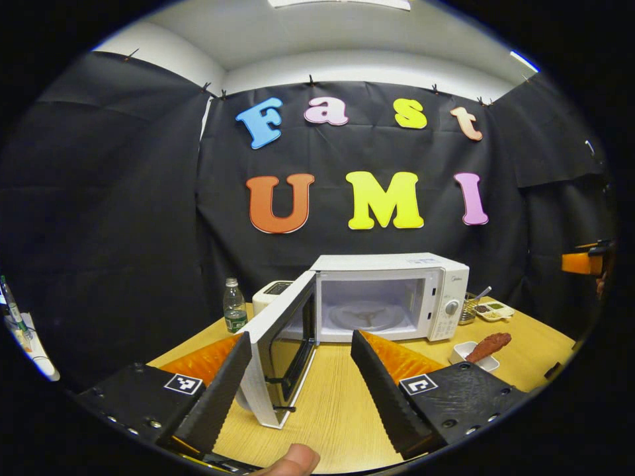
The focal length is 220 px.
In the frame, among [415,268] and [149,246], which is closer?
[415,268]

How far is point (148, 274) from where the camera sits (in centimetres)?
59.4

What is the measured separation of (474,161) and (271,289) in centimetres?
109.4

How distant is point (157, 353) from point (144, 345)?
0.244 ft

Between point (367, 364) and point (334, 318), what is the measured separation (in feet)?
1.552

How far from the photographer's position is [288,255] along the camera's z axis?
85.3 cm

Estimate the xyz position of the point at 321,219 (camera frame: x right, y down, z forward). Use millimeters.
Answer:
(18, -87, 857)

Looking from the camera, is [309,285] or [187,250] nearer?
[309,285]

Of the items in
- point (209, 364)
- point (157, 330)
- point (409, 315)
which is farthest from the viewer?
point (157, 330)

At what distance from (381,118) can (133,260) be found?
126.1cm

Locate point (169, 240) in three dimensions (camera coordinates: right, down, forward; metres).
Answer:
(-0.586, 0.012, 0.694)

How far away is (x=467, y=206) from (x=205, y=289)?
127.1 cm

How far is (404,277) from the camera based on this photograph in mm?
434

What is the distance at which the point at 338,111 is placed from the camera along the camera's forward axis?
85.5 cm

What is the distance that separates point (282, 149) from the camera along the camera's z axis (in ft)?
2.874

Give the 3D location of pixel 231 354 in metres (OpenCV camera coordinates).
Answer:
(-0.049, 0.078, 0.099)

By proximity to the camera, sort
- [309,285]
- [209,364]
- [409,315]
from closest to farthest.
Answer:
[209,364]
[309,285]
[409,315]

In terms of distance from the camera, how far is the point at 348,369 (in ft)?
1.193

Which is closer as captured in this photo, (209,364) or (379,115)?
(209,364)

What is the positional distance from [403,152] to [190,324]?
1.291 m

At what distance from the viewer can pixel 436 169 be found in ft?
2.665

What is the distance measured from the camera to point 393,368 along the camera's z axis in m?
0.085

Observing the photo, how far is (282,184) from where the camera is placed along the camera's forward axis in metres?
0.868
